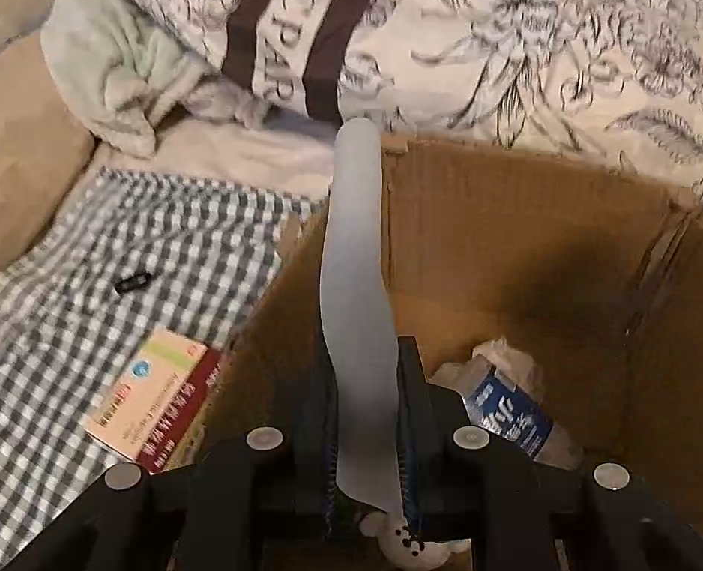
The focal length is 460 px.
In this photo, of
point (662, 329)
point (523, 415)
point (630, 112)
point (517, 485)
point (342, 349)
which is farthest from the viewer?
point (630, 112)

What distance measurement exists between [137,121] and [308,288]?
16.96 inches

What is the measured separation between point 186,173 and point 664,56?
55.8 cm

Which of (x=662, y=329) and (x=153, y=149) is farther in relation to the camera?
(x=153, y=149)

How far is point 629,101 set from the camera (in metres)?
0.363

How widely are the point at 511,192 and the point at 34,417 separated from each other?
1.304 ft

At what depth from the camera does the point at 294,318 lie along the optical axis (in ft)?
0.711

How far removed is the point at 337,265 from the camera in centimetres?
11.6

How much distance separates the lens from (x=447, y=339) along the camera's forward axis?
13.45 inches

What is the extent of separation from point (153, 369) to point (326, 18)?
1.125 feet

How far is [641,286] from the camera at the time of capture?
280 mm

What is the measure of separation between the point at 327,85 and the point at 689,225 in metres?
0.333

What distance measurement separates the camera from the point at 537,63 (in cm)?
37.5

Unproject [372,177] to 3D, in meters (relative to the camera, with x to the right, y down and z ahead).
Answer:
(0.006, -0.031, 0.132)

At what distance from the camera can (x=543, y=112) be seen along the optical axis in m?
0.384

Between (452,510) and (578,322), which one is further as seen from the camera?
(578,322)

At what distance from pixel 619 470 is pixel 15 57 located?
0.764m

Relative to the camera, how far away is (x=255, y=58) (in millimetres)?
417

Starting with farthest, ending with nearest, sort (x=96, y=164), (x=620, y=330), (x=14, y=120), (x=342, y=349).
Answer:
(x=96, y=164) → (x=14, y=120) → (x=620, y=330) → (x=342, y=349)

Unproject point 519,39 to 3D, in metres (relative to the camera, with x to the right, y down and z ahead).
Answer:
(0.160, -0.229, 0.372)

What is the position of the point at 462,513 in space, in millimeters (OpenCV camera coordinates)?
(18, 39, 70)

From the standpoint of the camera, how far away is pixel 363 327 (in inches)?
4.24

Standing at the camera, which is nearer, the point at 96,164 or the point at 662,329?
the point at 662,329
